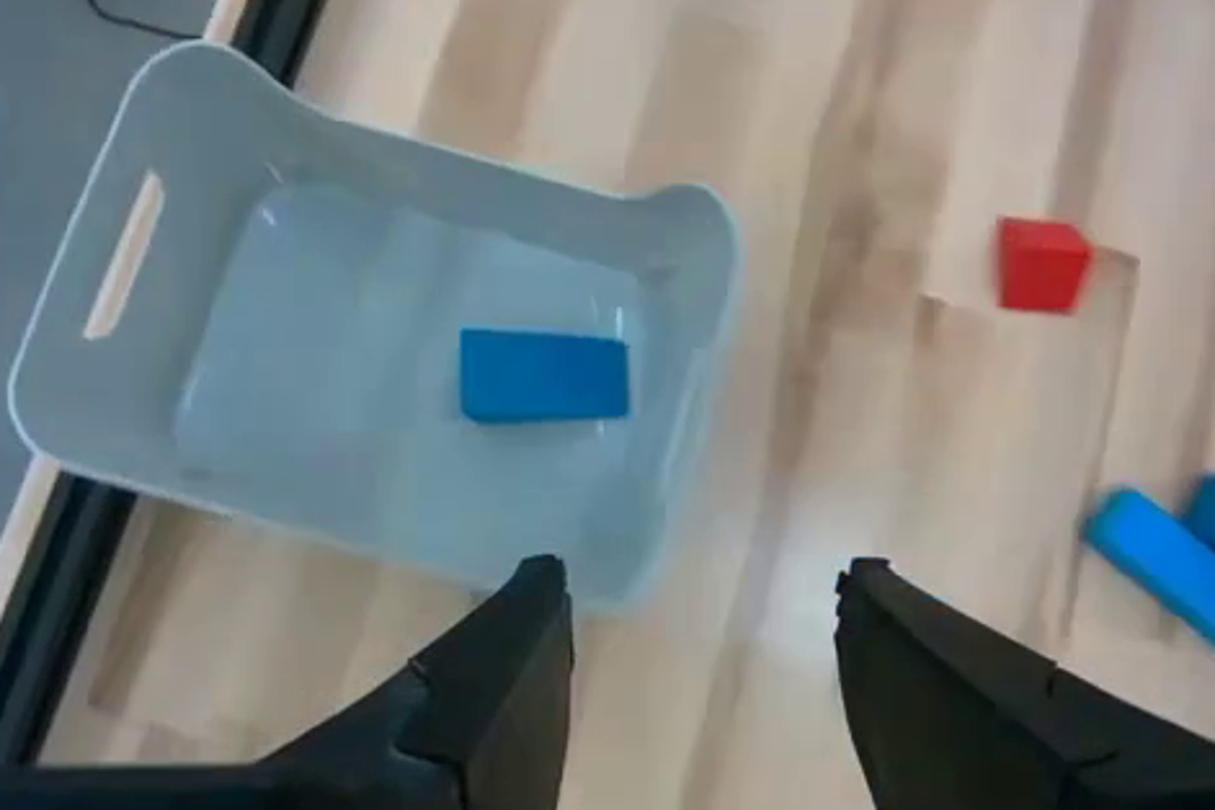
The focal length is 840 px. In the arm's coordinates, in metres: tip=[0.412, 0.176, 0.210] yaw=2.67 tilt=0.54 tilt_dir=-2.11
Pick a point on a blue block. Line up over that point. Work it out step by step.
Blue block: at (1136, 535)
Going straight down, the gripper lands at: (639, 607)
Gap right in the image ≈ 0.190 m
Gap up in the image ≈ 0.026 m
Image right, in the arm's axes = (cos(yaw), sin(yaw)) = (cos(2.67), sin(2.67)) = (-0.891, 0.454)
Image up, in the arm's axes = (-sin(yaw), cos(yaw)) = (-0.454, -0.891)
Move = gap right × image right + gap up × image up = 0.190 × (-0.891, 0.454) + 0.026 × (-0.454, -0.891) = (-0.181, 0.063) m
Goal = tip + move = (0.412, 0.176) + (-0.181, 0.063) = (0.231, 0.239) m
Distance to move = √((-0.181)² + 0.063²) = 0.192 m
Lined up to begin with (within 0.02 m)? 0.192 ≥ 0.02, so no
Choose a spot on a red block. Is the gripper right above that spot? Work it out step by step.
Red block: at (1046, 251)
Going straight down, the gripper lands at: (639, 607)
Gap right in the image ≈ 0.164 m
Gap up in the image ≈ 0.141 m
Image right, in the arm's axes = (cos(yaw), sin(yaw)) = (cos(2.67), sin(2.67)) = (-0.891, 0.454)
Image up, in the arm's axes = (-sin(yaw), cos(yaw)) = (-0.454, -0.891)
Move = gap right × image right + gap up × image up = 0.164 × (-0.891, 0.454) + 0.141 × (-0.454, -0.891) = (-0.210, -0.051) m
Goal = tip + move = (0.412, 0.176) + (-0.210, -0.051) = (0.202, 0.125) m
Distance to move = √((-0.210)² + (-0.051)²) = 0.216 m
Lined up (within 0.02 m)? 0.216 ≥ 0.02, so no
